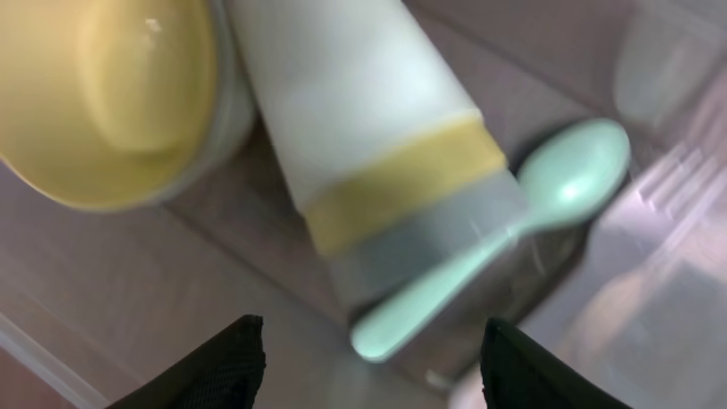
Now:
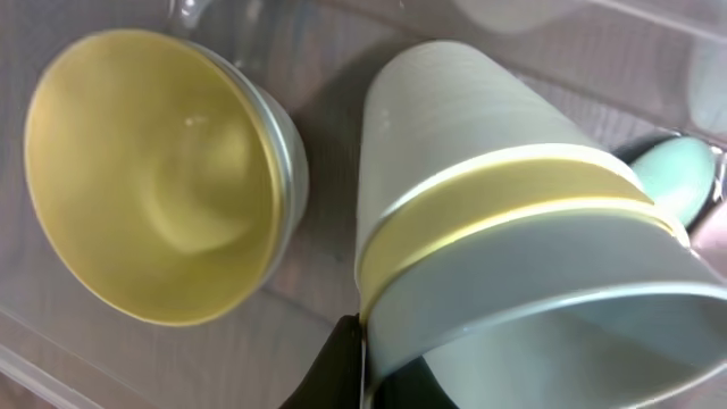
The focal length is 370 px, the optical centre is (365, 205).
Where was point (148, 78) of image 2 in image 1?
out of view
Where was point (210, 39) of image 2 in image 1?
out of view
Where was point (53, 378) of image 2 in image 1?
out of view
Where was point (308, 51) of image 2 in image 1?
out of view
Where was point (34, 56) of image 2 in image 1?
out of view
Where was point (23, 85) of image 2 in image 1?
out of view
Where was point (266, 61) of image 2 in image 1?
out of view
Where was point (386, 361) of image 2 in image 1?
on the gripper
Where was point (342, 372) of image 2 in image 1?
on the gripper
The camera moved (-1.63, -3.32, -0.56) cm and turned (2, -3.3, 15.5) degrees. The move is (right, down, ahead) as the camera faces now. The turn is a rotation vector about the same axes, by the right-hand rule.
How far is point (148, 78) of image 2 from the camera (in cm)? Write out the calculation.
In image 1: out of view, so can't triangulate
Estimated depth ≈ 16.7 cm
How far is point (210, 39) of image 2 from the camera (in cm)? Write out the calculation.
In image 1: out of view, so can't triangulate
Estimated depth ≈ 19.5 cm
